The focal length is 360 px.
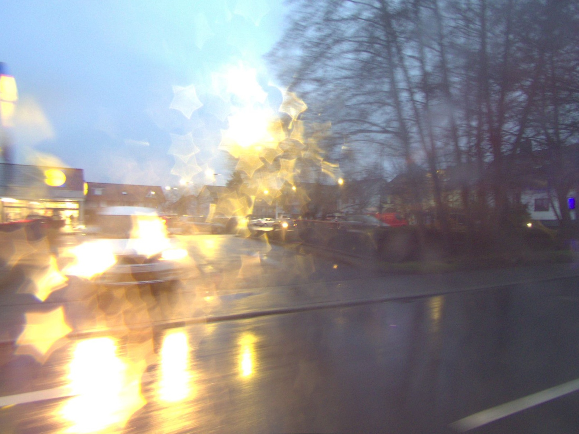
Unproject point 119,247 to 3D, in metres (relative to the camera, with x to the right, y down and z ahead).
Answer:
(-3.19, 0.56, 6.94)

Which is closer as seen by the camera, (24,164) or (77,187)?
(24,164)

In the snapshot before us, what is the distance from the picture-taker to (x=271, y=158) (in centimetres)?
1770

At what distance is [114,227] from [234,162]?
989 centimetres

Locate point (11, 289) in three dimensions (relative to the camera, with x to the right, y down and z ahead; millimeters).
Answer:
(-5342, 1354, 7211)

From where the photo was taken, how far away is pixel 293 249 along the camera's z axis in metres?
14.1

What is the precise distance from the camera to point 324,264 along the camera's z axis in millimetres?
10663

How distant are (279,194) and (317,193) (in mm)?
1880

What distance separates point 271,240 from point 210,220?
56.2 ft

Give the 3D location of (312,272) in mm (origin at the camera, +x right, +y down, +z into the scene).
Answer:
(624, 1423, 9541)

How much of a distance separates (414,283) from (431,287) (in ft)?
1.52

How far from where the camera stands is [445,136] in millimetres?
8952

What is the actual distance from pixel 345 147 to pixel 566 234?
1770 cm

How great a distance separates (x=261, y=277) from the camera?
870cm

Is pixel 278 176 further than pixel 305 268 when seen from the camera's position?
Yes

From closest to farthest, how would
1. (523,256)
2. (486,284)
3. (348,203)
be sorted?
(486,284), (523,256), (348,203)

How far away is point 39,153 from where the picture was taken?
12413mm

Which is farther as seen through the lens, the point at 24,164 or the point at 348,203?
the point at 348,203

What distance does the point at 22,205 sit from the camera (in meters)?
42.2

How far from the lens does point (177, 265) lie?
760cm

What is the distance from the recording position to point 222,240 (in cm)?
1702

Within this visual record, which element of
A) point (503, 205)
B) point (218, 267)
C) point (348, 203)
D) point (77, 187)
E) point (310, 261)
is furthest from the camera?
point (77, 187)

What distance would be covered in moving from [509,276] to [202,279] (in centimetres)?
790
